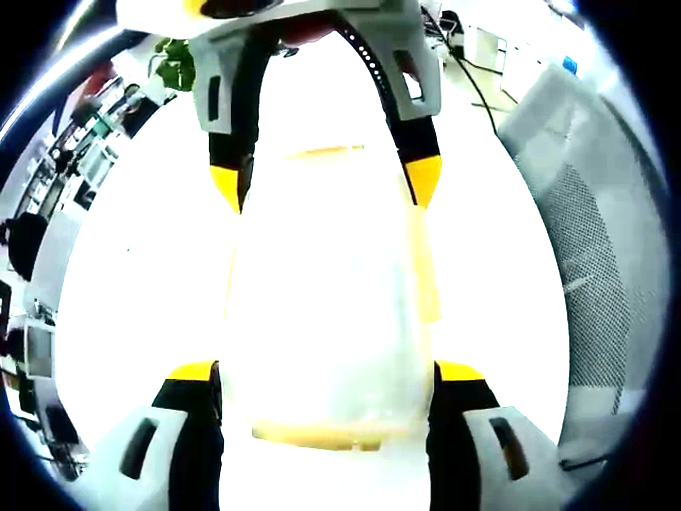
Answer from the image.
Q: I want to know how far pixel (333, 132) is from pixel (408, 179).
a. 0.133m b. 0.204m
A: b
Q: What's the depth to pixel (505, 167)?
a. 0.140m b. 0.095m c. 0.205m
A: c
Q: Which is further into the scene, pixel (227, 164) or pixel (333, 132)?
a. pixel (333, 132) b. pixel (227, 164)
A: a
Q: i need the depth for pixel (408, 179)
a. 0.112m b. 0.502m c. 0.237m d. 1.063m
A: a
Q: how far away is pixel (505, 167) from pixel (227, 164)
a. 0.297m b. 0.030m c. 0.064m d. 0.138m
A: a
